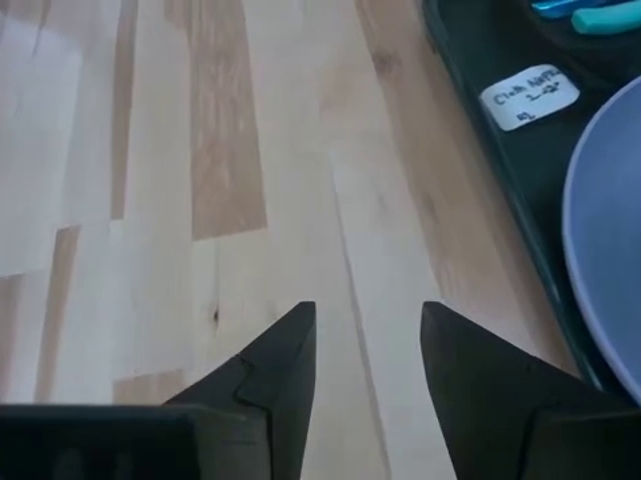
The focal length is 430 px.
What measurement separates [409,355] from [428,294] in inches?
1.36

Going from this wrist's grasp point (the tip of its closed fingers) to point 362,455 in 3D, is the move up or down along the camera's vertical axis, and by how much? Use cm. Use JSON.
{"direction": "down", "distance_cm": 7.8}

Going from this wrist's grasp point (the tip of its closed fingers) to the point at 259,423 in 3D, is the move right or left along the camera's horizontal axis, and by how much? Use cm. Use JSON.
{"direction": "left", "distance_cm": 2.1}

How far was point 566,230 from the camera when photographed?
0.645 feet

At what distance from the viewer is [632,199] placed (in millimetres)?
216

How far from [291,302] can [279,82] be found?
0.175 metres

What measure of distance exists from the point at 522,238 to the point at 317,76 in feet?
0.610

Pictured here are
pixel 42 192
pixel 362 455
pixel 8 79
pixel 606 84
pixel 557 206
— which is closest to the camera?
pixel 362 455

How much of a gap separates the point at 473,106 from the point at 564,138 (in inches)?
2.22

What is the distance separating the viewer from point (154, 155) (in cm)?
29.8

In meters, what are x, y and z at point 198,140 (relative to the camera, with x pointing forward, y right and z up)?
(0.300, -0.085, 0.069)

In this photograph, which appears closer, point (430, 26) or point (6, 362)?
point (6, 362)

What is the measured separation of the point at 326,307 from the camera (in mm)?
228

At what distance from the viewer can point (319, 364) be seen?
21.3 cm

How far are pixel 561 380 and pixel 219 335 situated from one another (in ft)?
0.622

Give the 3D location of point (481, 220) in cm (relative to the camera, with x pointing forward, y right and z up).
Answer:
(24.1, 9.2, 1.1)

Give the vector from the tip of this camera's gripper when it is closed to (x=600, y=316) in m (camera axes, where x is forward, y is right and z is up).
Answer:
(0.070, 0.106, -0.013)

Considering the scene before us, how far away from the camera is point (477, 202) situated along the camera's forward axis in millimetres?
247

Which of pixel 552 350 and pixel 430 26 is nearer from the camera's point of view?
pixel 552 350

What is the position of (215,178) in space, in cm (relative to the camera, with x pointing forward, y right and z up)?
(28.1, -6.8, 4.0)

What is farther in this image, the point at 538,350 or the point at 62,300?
the point at 62,300

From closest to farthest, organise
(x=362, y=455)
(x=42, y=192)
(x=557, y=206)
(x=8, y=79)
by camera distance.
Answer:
(x=362, y=455)
(x=557, y=206)
(x=42, y=192)
(x=8, y=79)

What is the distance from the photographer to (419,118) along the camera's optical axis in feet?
0.933

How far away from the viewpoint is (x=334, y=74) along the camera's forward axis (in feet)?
1.036

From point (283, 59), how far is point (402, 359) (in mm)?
243

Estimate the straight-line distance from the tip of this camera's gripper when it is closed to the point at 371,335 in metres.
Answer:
0.113

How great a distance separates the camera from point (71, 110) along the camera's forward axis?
333mm
